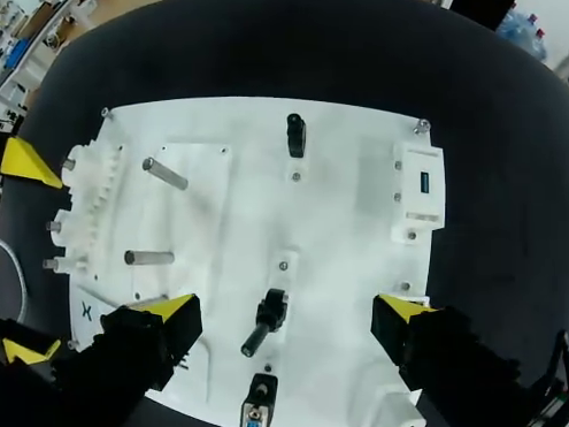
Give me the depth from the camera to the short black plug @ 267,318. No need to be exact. 107 mm.
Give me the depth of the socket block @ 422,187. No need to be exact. 116 mm.
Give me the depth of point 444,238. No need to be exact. 133 mm.
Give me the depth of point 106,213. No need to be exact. 160 mm.
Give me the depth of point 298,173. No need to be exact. 146 mm.
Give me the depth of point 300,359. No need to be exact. 127 mm.
